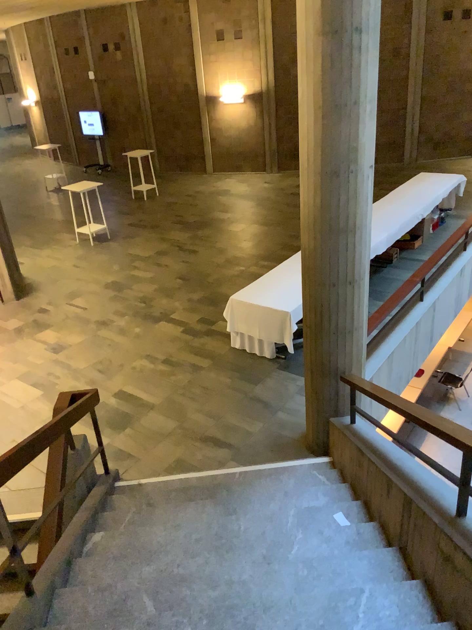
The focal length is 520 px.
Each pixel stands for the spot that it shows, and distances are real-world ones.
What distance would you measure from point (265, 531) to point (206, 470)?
1441 millimetres

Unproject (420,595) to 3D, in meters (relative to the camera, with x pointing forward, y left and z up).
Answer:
(2.56, -0.91, -1.40)

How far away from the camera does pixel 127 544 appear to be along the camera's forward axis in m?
3.42

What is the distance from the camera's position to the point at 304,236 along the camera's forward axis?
392 cm

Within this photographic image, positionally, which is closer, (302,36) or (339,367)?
(302,36)

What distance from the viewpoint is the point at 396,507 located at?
9.54 ft

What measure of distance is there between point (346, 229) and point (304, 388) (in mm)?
1522

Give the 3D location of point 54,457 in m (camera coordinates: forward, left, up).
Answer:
(3.63, 1.25, -1.04)

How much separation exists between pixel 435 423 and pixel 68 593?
85.4 inches

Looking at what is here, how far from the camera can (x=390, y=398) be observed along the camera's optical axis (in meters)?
3.10

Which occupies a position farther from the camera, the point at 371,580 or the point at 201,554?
the point at 201,554

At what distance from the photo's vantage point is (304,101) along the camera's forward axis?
3.46 metres

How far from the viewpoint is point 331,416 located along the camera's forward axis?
14.9ft

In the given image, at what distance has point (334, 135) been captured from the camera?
355 cm

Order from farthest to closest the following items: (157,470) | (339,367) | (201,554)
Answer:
(157,470)
(339,367)
(201,554)

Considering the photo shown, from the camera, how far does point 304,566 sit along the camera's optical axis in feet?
9.40

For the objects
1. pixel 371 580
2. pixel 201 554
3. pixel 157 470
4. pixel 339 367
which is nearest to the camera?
pixel 371 580

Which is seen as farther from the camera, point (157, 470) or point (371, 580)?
point (157, 470)

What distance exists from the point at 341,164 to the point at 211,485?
2702 mm

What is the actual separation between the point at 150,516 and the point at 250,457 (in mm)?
1324

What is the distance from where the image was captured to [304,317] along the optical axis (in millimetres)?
4289

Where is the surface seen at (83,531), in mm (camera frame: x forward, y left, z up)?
(3619, 1045, -1541)

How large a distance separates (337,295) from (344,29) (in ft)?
6.00
